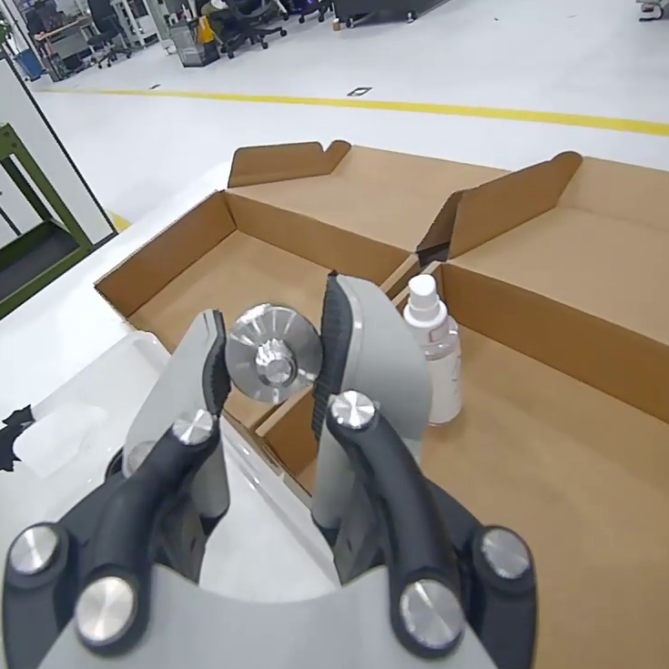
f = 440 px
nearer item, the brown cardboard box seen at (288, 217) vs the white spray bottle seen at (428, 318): The white spray bottle
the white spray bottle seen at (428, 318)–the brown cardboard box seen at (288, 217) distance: 28.5 centimeters
